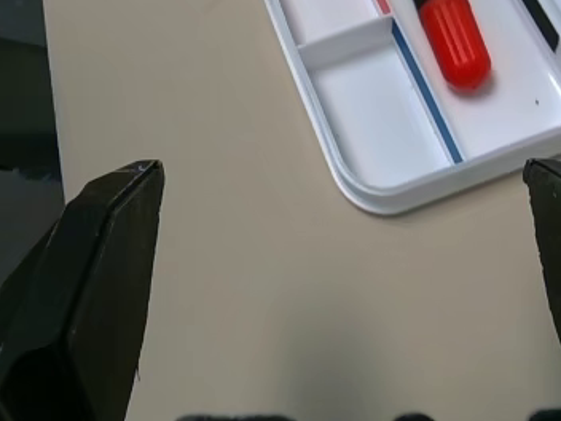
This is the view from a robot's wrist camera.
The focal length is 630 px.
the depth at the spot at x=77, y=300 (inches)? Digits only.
3.3
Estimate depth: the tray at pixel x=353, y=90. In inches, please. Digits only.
8.6
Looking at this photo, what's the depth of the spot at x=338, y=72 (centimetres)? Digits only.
22.0
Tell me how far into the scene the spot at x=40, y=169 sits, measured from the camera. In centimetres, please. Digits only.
50.1
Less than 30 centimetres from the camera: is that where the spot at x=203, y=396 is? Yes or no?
Yes
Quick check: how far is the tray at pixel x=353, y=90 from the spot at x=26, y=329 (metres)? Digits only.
0.160
